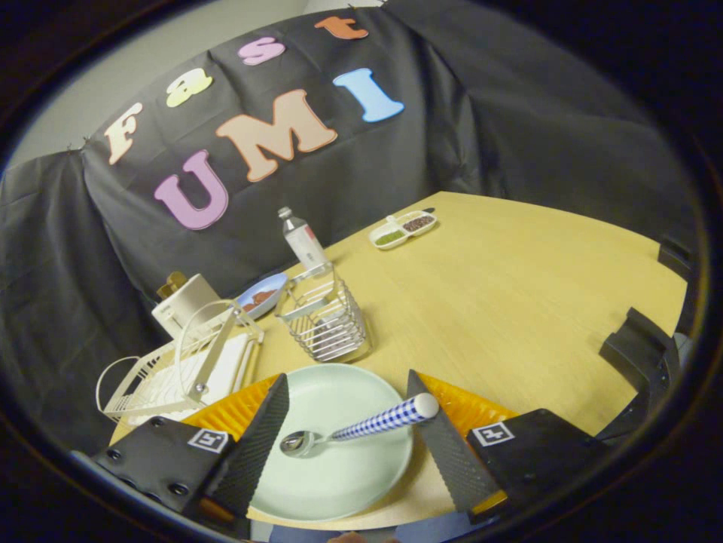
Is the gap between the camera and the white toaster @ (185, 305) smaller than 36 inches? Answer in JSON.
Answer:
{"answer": true}
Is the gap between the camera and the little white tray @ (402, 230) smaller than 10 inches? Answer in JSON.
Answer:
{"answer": false}
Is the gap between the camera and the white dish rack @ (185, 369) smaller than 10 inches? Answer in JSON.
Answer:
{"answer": false}
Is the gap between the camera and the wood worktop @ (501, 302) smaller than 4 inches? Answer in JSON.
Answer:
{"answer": false}
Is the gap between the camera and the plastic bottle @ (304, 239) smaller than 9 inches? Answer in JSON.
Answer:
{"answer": false}
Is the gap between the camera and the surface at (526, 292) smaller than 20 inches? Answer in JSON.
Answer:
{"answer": true}
